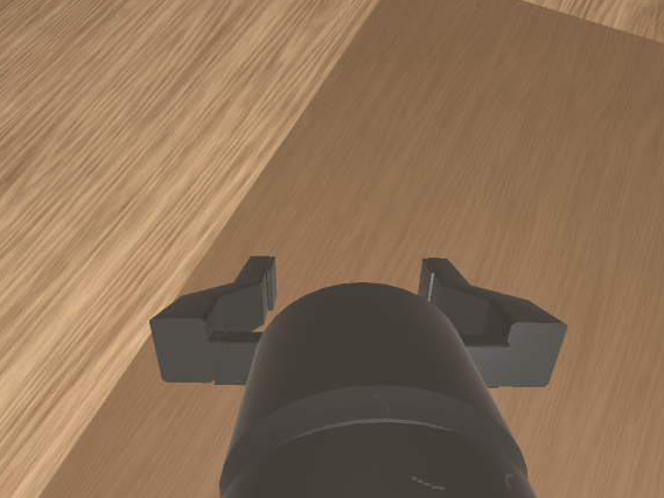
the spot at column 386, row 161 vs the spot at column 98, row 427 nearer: the spot at column 98, row 427
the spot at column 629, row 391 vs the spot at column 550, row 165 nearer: the spot at column 629, row 391
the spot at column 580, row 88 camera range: 321 millimetres
